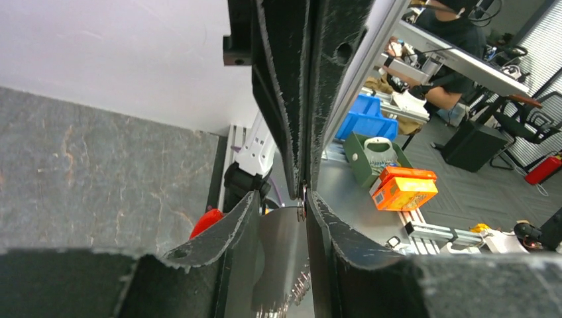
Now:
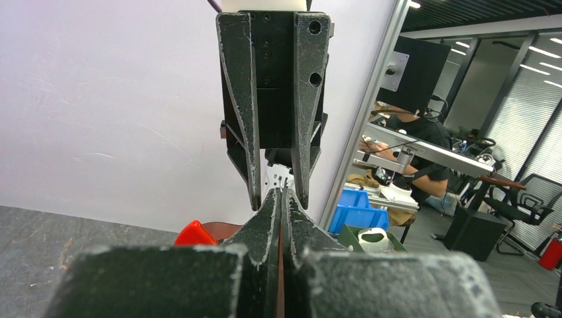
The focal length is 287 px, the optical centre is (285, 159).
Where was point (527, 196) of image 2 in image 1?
[539, 114]
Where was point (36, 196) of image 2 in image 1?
[25, 76]
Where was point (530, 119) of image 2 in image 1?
out of view
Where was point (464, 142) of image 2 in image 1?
[494, 49]
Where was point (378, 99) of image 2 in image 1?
out of view
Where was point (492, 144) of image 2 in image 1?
[523, 53]
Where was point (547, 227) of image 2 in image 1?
[547, 146]
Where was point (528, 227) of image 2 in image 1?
[527, 145]
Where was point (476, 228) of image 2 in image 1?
[476, 142]
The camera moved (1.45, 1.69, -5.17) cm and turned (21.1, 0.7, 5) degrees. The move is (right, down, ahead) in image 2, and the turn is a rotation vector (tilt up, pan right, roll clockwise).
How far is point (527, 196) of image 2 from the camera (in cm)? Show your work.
Same point in image 1: (539, 114)
Lens distortion: small
Without the rotation = (539, 114) rotated by (-21.1, -0.7, -5) degrees = (532, 199)
Parallax in x = 532 - 527 = 5 px, too small to triangulate
Depth by eye ≈ 334.8 cm
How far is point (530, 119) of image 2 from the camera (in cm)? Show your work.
Same point in image 1: out of view, so can't triangulate
Depth by eye ≈ 377.5 cm
